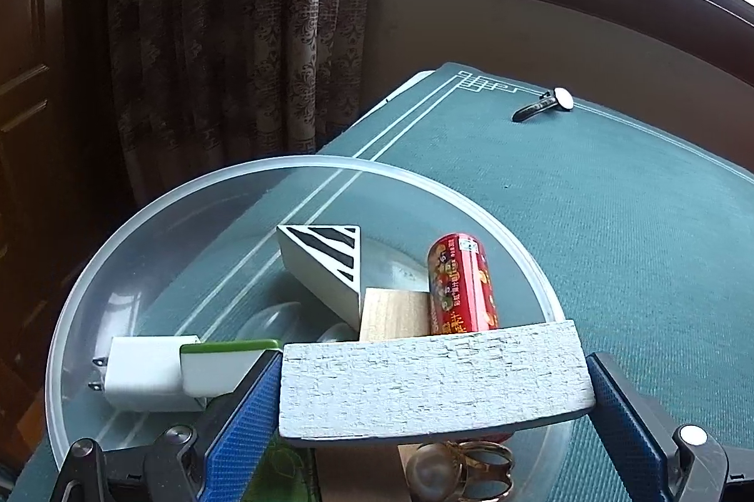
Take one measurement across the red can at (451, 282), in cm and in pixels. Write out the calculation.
True size ≈ 2.6 cm
Edge pixels: (429, 284), (490, 281)
Size in pixels = √((490 - 429)² + (284 - 281)²) = 61 px
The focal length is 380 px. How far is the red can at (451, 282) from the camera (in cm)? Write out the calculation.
Depth = focal length × true size / size in pixels = 380 × 2.6 / 61 = 16.2 cm
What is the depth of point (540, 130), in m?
0.376
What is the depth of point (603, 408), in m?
0.091
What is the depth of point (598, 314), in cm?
19.8
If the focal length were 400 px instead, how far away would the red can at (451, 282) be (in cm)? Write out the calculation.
Depth = focal length × true size / size in pixels = 400 × 2.6 / 61 = 17.0 cm
